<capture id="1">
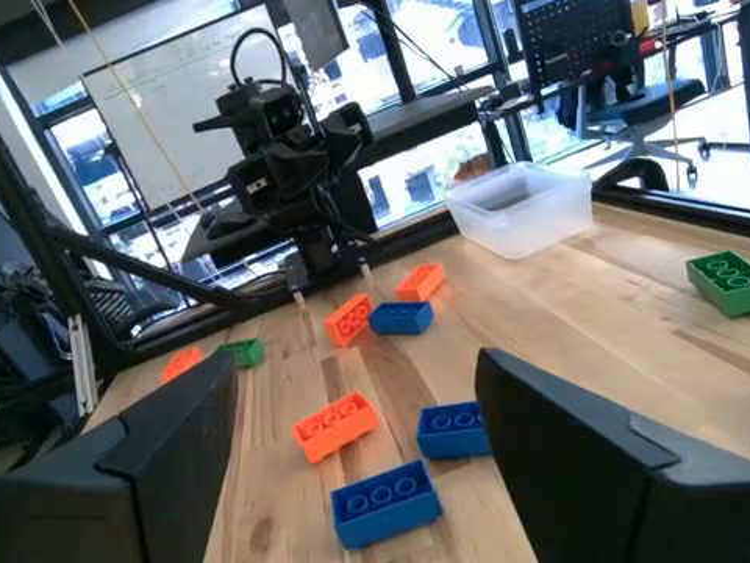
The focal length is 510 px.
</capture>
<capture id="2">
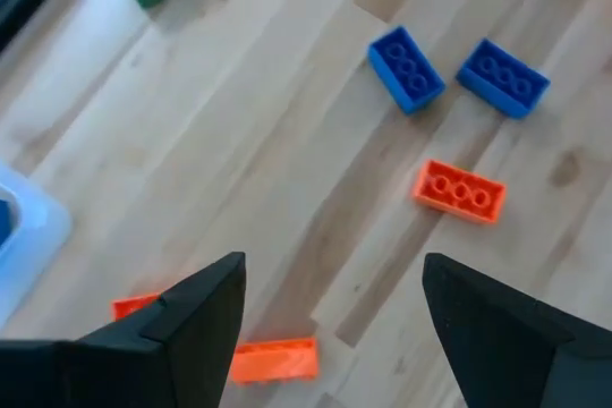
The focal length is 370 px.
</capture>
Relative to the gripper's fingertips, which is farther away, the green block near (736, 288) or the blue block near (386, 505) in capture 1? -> the green block
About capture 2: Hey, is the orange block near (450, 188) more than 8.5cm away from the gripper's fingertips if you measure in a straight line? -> yes
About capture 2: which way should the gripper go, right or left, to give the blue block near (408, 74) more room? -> left
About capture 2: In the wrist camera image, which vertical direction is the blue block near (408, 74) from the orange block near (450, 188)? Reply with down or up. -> up
